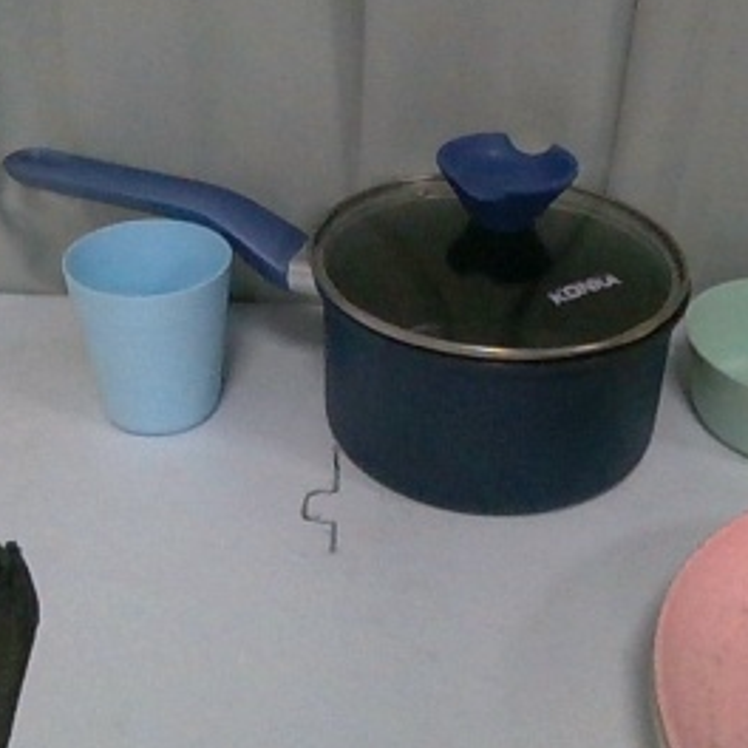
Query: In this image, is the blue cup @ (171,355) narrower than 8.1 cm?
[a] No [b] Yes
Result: [b] Yes
